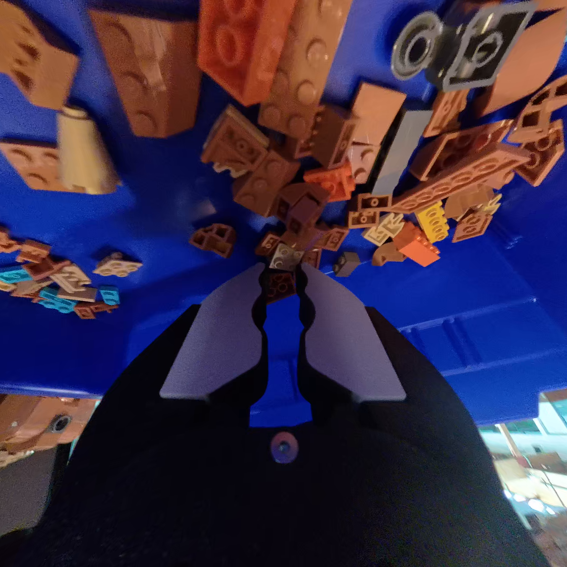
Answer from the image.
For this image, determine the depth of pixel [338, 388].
66 millimetres
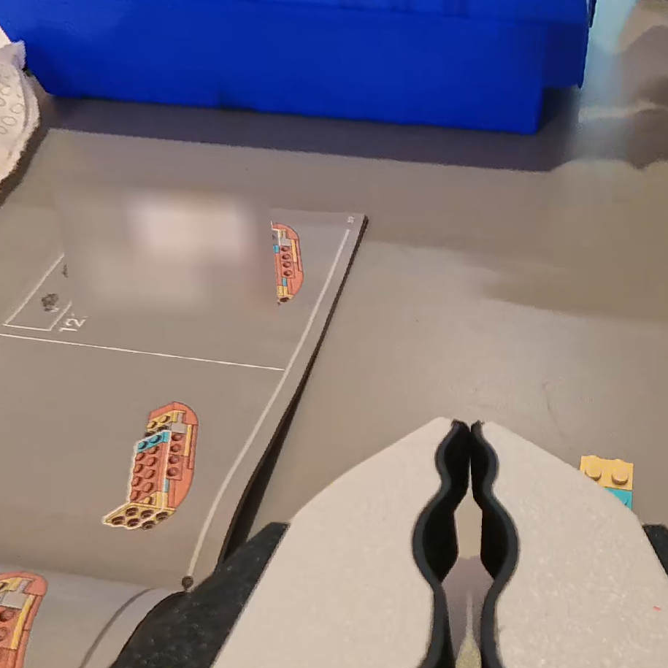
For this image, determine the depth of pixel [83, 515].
190 millimetres
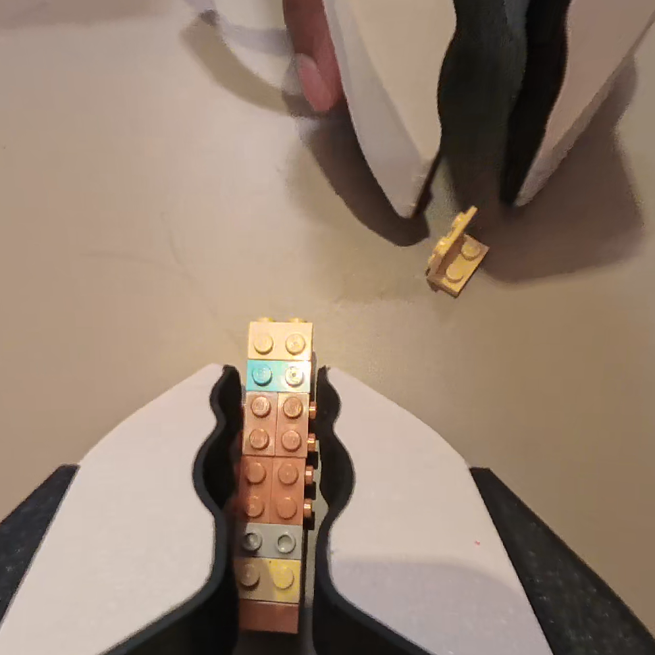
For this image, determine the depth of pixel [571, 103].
140 millimetres
